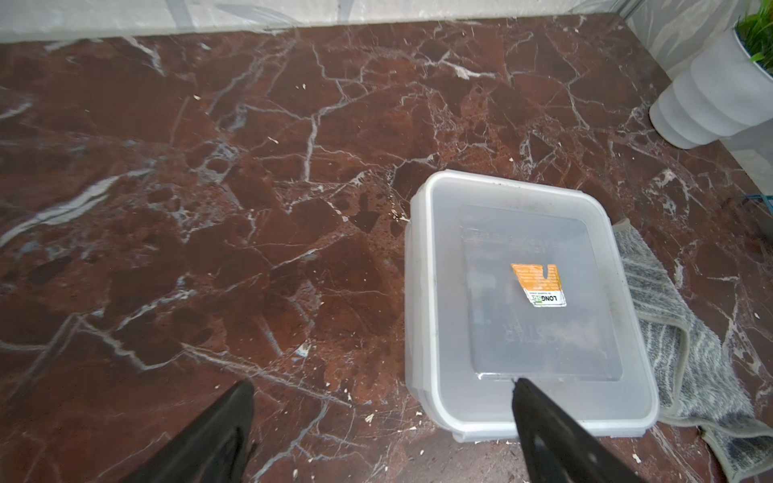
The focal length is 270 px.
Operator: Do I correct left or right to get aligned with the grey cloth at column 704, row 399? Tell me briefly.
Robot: That's right.
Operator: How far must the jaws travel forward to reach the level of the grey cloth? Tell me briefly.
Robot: Roughly 112 mm ahead of the tips.
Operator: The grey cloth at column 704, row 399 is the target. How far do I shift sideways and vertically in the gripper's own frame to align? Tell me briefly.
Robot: Move 322 mm to the right and 168 mm down.
